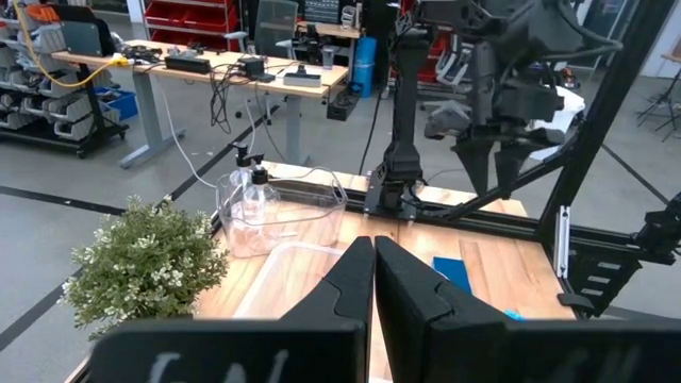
depth to the surface at (422, 145) (inches): 132.6
the surface at (529, 244)/the surface at (193, 359) closer to camera: surface at (193, 359)
lens-to-surface at (625, 292) distance (inches): 74.9
camera range to the surface at (182, 143) (inches): 117.1
further back: the surface at (451, 125) or the surface at (382, 222): surface at (382, 222)
